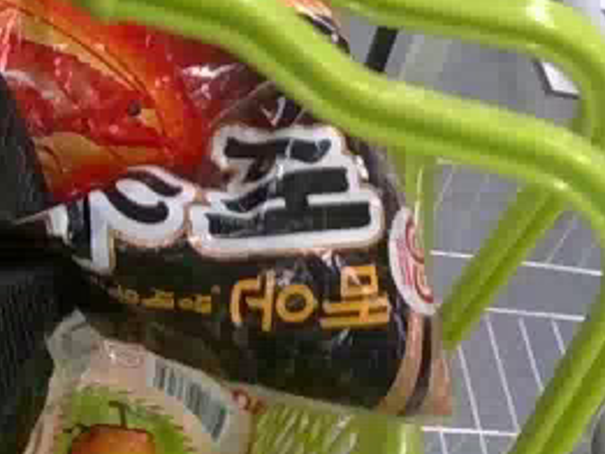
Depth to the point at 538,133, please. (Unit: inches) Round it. I'd say 5 in.
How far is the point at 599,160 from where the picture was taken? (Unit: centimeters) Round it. Around 13 cm.
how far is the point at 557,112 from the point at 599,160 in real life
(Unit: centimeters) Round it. Around 201 cm, point to point.
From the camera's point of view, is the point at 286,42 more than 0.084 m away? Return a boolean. True
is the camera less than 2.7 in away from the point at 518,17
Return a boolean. False
